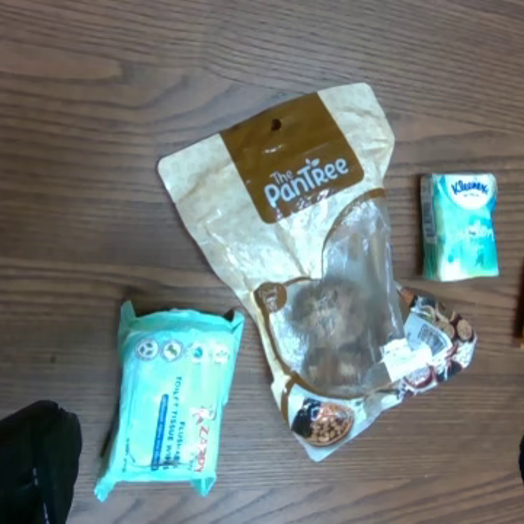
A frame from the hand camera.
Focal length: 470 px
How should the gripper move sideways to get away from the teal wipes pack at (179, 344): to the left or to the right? right
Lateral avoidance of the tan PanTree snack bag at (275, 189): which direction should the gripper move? right
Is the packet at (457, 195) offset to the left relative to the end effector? no
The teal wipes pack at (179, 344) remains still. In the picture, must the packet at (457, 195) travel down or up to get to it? down
